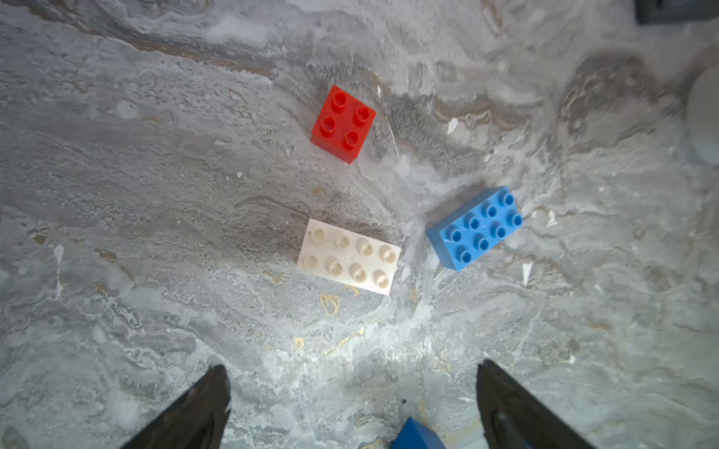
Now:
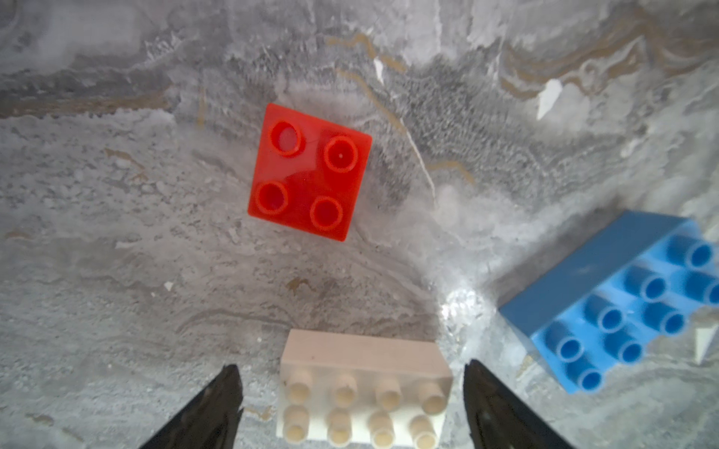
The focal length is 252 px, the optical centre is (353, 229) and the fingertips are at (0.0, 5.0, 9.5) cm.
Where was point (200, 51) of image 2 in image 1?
[295, 57]
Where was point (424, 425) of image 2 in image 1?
[382, 274]
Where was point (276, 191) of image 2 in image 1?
[332, 122]
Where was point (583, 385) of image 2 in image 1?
[463, 259]
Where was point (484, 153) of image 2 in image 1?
[423, 143]
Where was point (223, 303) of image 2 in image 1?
[271, 193]
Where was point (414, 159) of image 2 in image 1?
[390, 137]
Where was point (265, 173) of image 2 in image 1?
[327, 112]
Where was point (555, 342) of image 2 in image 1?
[450, 232]
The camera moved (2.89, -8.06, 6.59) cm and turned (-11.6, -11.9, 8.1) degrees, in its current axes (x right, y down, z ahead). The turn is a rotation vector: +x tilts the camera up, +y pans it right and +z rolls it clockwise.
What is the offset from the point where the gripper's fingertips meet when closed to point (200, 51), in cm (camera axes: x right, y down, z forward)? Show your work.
Same point in image 1: (295, 57)
Lens distortion: small
With the camera's turn undone = (295, 57) rotated by (11.6, 11.9, -8.1) degrees = (312, -13)
Disparity in x = 312 - 200 = 112 px
Pixels from centre = 312 - 353 = -41 px
Depth = (focal length × move right - pixels from centre × move ahead) / disparity = (252 × 2.89 - (-41) × 6.59) / 112 = (728.28 - (-270.19)) / 112 = 998.47 / 112 = 8.9 cm
Right of the camera ≈ -5.4 cm
Down from the camera ≈ -5.9 cm
From the fingertips = (right, down, depth) - fingertips = (-5.4, -5.9, 8.9) - (0.0, 5.0, 9.5) = (-5.4, -10.9, -0.6) cm
Between the fingers? no
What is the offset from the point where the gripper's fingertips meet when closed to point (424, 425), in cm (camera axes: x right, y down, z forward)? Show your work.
Same point in image 1: (382, 274)
Lens distortion: small
With the camera's turn undone = (382, 274) rotated by (11.6, 11.9, -8.1) degrees = (439, 215)
Disparity in y = 215 - 425 = -210 px
Pixels from centre = 215 - 229 = -14 px
Depth = (focal length × move down - pixels from centre × move ahead) / disparity = (252 × (-8.06) - (-14) × 6.59) / (-210) = (-2031.12 - (-92.26)) / (-210) = -1938.86 / (-210) = 9.2 cm
Right of the camera ≈ 2.6 cm
Down from the camera ≈ 6.7 cm
From the fingertips = (right, down, depth) - fingertips = (2.6, 6.7, 9.2) - (0.0, 5.0, 9.5) = (2.6, 1.7, -0.3) cm
Between the fingers? maybe
